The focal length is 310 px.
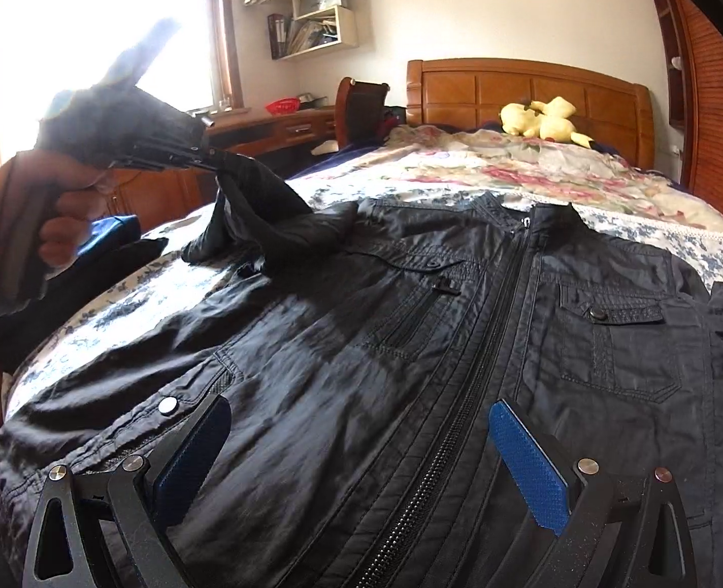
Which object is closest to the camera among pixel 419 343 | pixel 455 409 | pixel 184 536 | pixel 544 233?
pixel 184 536

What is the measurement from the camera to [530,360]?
7.36 inches

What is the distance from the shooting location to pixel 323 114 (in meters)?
1.642

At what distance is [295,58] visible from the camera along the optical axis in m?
1.672

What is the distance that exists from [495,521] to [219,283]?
1.062 ft

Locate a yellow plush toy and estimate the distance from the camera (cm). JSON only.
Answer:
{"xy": [541, 118], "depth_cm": 114.2}

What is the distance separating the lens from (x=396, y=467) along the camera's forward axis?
0.125 meters

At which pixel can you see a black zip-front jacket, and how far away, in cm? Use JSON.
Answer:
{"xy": [420, 301], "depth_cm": 26.4}

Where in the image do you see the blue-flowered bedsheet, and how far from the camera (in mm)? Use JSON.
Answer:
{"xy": [115, 316], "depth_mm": 287}

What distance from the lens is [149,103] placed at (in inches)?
4.87

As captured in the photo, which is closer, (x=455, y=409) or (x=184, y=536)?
(x=184, y=536)

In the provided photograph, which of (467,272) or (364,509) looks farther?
(467,272)

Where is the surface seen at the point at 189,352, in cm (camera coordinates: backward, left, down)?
(-21.7, 13.5, 4.5)

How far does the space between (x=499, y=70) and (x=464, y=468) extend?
1.866 meters

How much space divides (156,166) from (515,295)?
0.339 m

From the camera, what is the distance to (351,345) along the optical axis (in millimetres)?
214

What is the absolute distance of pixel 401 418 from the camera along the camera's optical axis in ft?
0.502

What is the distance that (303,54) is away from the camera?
161.3cm

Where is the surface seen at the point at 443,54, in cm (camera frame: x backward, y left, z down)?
(-139.4, -48.1, -141.2)

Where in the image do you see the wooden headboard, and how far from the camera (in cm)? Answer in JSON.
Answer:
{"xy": [521, 88], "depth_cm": 123.4}

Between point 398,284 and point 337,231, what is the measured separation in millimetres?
106

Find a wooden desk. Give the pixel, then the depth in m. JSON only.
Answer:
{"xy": [277, 128], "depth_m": 1.386}
